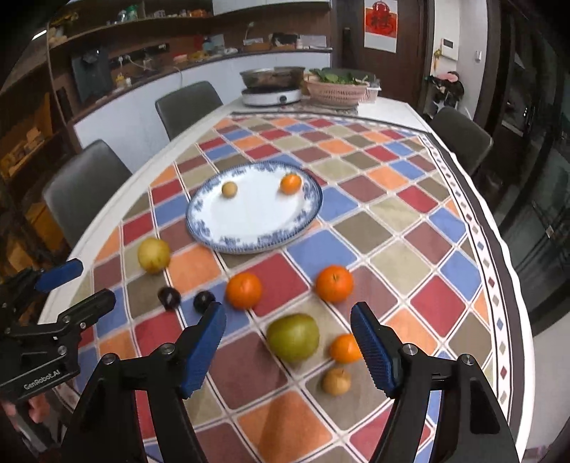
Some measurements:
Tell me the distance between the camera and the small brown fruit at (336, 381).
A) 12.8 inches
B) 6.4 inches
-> B) 6.4 inches
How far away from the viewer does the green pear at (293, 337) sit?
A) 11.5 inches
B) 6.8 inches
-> B) 6.8 inches
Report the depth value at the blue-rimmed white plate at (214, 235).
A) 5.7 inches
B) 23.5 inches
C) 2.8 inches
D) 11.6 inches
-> D) 11.6 inches
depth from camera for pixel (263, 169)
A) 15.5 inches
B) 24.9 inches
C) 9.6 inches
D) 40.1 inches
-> A) 15.5 inches
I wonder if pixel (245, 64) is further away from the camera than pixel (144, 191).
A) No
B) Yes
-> B) Yes
